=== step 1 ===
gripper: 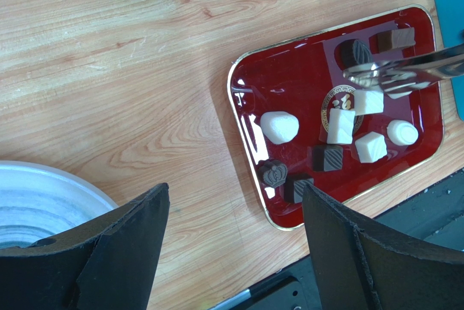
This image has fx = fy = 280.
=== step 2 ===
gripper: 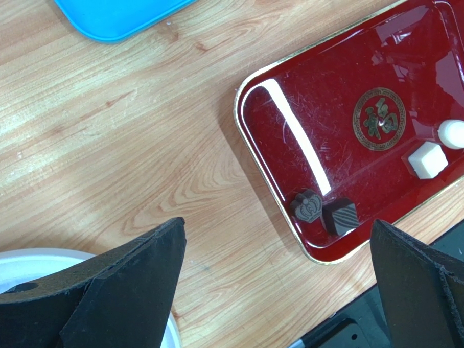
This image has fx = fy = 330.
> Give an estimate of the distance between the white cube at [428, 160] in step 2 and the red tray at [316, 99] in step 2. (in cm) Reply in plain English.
That's roughly 11.6cm.
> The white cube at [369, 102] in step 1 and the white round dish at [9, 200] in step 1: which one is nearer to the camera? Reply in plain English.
The white round dish is nearer the lens.
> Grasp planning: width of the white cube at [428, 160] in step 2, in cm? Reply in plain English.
3.0cm, roughly.
